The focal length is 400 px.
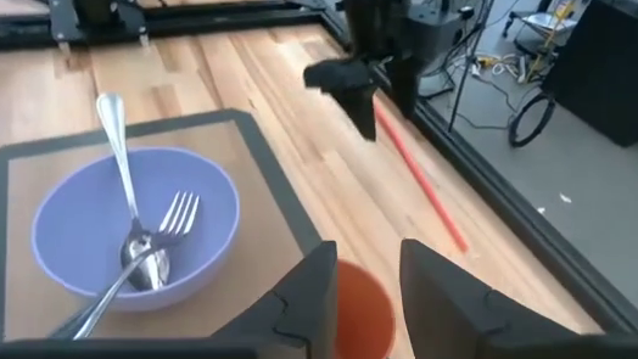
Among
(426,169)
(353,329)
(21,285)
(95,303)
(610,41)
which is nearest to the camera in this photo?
(95,303)

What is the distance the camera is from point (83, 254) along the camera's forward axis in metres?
0.325

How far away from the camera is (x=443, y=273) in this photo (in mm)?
82

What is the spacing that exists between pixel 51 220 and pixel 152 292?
0.112 meters

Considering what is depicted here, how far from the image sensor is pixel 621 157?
2.058 m

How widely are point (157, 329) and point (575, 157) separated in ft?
7.384

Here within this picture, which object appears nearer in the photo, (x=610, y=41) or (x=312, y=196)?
(x=312, y=196)

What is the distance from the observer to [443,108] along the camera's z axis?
2145mm

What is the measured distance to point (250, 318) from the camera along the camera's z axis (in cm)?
6.3

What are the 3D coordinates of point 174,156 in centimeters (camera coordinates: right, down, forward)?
(-13.1, -2.1, 36.7)

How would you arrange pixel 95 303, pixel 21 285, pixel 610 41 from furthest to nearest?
pixel 610 41
pixel 21 285
pixel 95 303

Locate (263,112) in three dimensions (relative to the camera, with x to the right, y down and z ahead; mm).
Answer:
(-75, -91, 545)

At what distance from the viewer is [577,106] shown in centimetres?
227.7

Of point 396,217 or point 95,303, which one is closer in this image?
point 95,303

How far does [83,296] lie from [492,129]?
2159 mm

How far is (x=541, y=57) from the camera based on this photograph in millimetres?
2504

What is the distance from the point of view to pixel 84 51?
0.594 metres

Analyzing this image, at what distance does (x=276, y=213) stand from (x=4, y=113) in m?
0.355

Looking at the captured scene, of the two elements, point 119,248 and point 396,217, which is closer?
point 119,248

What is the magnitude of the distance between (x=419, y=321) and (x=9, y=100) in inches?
23.34

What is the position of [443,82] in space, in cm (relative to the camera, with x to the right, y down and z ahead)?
(74.1, -57.6, 232.0)

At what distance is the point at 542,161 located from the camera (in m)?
1.957

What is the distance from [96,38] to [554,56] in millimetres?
2731
